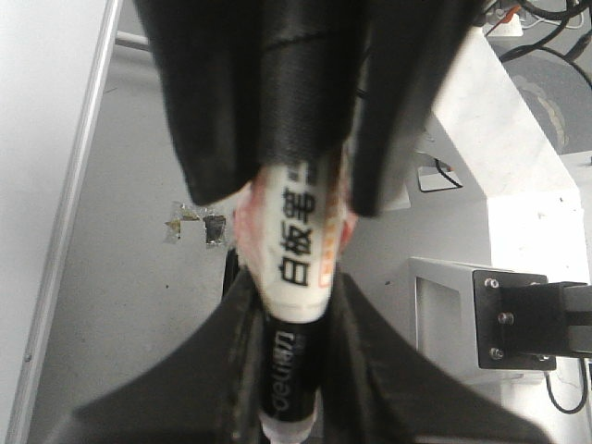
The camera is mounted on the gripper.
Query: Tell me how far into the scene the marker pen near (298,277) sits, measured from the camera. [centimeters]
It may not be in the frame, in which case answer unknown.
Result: Roughly 8.9 centimeters.
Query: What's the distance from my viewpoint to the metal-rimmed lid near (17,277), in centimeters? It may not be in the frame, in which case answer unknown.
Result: unknown
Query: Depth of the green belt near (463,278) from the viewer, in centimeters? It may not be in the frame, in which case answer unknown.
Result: unknown
